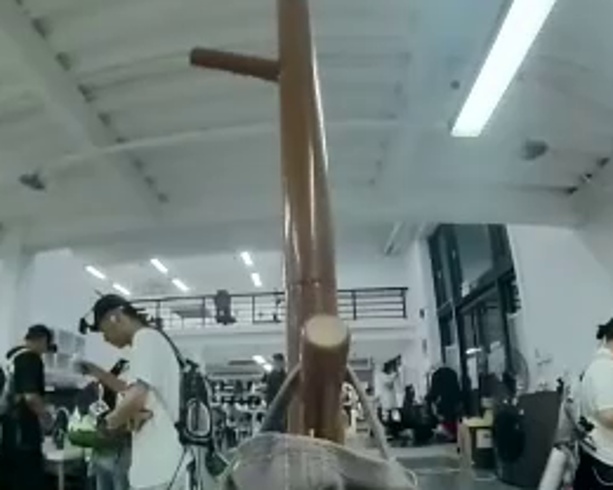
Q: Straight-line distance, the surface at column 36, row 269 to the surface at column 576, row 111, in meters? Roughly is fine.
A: About 5.47 m apart.
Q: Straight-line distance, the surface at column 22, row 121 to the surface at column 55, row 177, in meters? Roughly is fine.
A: About 0.70 m apart.
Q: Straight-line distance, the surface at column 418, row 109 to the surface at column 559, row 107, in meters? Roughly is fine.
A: About 1.10 m apart.
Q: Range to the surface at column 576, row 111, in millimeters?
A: 2426 mm, roughly.
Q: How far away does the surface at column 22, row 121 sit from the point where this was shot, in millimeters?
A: The surface at column 22, row 121 sits about 2135 mm away.
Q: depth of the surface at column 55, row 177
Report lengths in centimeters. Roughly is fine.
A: Looks like 274 cm.
